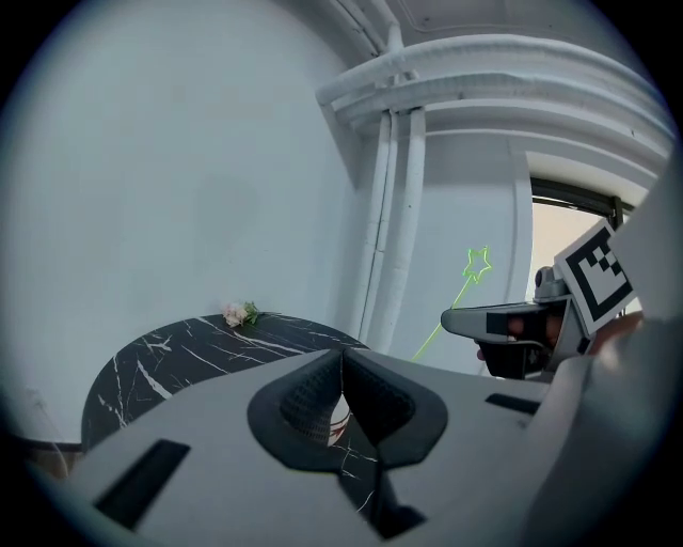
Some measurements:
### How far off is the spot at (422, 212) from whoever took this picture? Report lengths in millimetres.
About 963 millimetres from the camera.

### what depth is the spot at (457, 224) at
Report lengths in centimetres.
It's 83.6 centimetres away.

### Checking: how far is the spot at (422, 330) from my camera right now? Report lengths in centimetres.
Close to 95.2 centimetres.

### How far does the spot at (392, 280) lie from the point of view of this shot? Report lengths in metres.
That's 0.824 metres.

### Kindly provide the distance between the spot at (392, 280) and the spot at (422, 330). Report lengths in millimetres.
About 441 millimetres.

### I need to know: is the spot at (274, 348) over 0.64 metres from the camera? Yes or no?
No.

